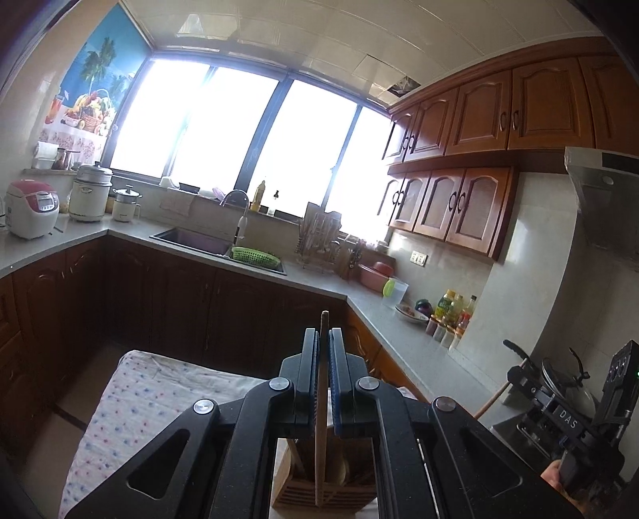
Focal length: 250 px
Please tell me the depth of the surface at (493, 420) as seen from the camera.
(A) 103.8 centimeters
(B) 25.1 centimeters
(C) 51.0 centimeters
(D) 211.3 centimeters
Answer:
(C)
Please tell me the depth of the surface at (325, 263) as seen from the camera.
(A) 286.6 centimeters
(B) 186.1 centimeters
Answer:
(B)
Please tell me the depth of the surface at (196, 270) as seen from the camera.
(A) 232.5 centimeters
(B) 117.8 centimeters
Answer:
(B)
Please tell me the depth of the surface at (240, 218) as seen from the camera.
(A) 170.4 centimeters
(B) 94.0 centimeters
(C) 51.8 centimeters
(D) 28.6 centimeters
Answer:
(A)
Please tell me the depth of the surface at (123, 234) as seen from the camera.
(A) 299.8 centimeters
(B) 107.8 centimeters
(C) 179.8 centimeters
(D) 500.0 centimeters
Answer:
(B)
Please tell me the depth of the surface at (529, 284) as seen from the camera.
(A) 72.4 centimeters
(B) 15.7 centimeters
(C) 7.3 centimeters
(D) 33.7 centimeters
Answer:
(A)
